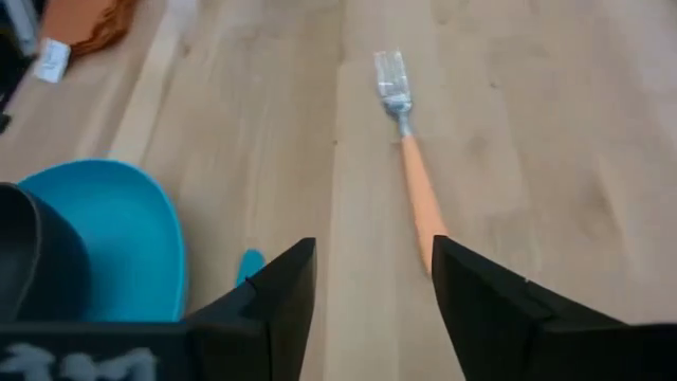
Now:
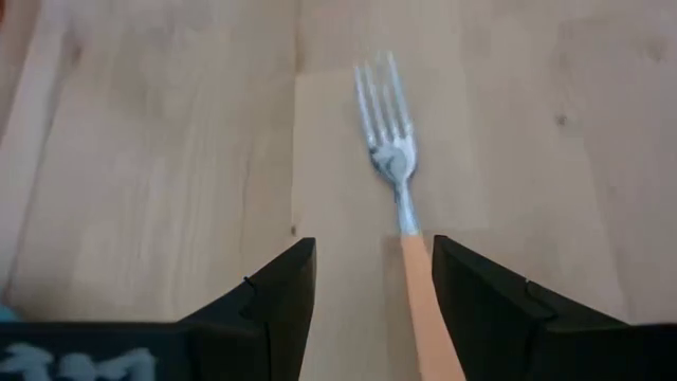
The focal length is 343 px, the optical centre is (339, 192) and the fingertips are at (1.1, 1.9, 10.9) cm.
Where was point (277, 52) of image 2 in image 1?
[327, 52]
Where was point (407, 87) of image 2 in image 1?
[408, 67]
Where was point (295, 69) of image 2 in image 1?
[338, 62]
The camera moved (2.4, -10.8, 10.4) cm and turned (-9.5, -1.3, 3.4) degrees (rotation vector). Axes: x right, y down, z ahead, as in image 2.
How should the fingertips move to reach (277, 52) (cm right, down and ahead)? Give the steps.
In image 1: (327, 52)
Lens distortion: small
Corrected for the turn = (327, 52) rotated by (9.5, 1.3, -3.4) degrees = (323, -19)
Shift in y = -19 - 52 = -71 px
Pixels from centre = -19 - 192 = -211 px
Depth = (focal length * move down - pixels from centre * move ahead) / shift = (343 * (-10.8) - (-211) * 10.4) / (-71) = (-3704.4 - (-2194.4)) / (-71) = -1510 / (-71) = 21.3 cm
Right of the camera = (x - centre x) * depth / focal length = (277 - 339) * 21.3 / 343 = -3.9 cm
Down from the camera = (y - centre y) * depth / focal length = (52 - 192) * 21.3 / 343 = -8.7 cm
Offset = (right, down, depth) - fingertips = (-3.9, -8.7, 21.3) - (1.1, 1.9, 10.9) = (-5.0, -10.6, 10.4) cm
Between the fingers? no
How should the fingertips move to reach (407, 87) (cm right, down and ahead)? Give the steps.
In image 1: (408, 67)
Lens distortion: small
Corrected for the turn = (408, 67) rotated by (9.5, 1.3, -3.4) degrees = (412, -8)
Shift in y = -8 - 87 = -95 px
Pixels from centre = -8 - 192 = -200 px
Depth = (focal length * move down - pixels from centre * move ahead) / shift = (343 * (-10.8) - (-200) * 10.4) / (-95) = (-3704.4 - (-2080)) / (-95) = -1624.4 / (-95) = 17.1 cm
Right of the camera = (x - centre x) * depth / focal length = (407 - 339) * 17.1 / 343 = 3.4 cm
Down from the camera = (y - centre y) * depth / focal length = (87 - 192) * 17.1 / 343 = -5.2 cm
Offset = (right, down, depth) - fingertips = (3.4, -5.2, 17.1) - (1.1, 1.9, 10.9) = (2.3, -7.1, 6.2) cm
Between the fingers? no
